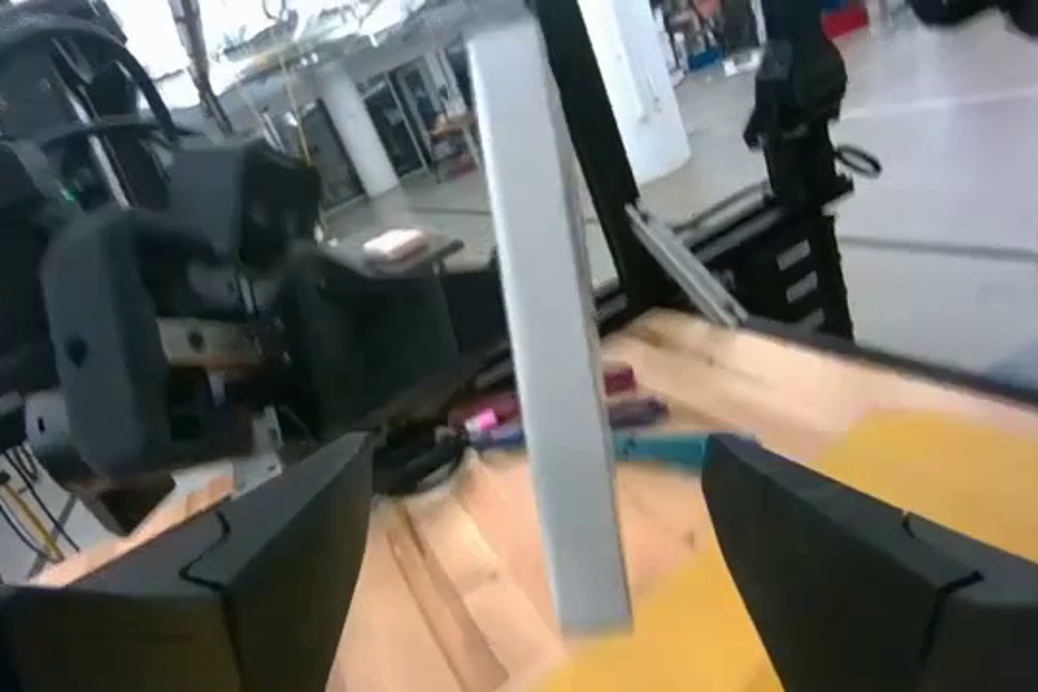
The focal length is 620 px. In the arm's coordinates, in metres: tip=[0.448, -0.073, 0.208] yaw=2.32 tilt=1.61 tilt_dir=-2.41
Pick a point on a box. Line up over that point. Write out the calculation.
Box: pixel (546, 366)
Going straight down, the gripper lands: below the picture
Gap right in the picture ~ 0.008 m
Gap up in the picture ~ -0.010 m, ignoring height (the point only appears above the landing spot because of the viewpoint)
Picture right, in the arm's axes = (cos(yaw), sin(yaw)) = (cos(2.32), sin(2.32)) = (-0.681, 0.732)
Picture up, in the arm's axes = (-sin(yaw), cos(yaw)) = (-0.732, -0.681)
Move = gap right * picture right + gap up * picture up = 0.008 * (-0.681, 0.732) + (-0.010) * (-0.732, -0.681) = (0.002, 0.013) m
Goal = tip + move = (0.448, -0.073) + (0.002, 0.013) = (0.450, -0.060) m
Length of the move = sqrt(0.002**2 + 0.013**2) = 0.013 m
Lined up before the move (within 0.02 m)? 0.013 < 0.02, so yes
